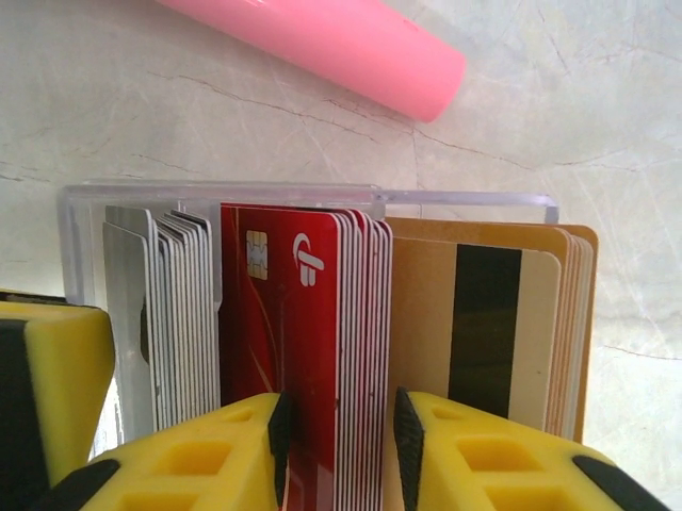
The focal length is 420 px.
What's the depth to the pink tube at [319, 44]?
around 11.1 centimeters
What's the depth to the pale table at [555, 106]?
around 14.2 centimeters
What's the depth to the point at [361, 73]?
around 11.6 centimeters
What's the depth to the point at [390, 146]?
around 13.8 centimeters
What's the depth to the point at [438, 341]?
around 8.5 centimeters
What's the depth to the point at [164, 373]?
around 8.3 centimeters
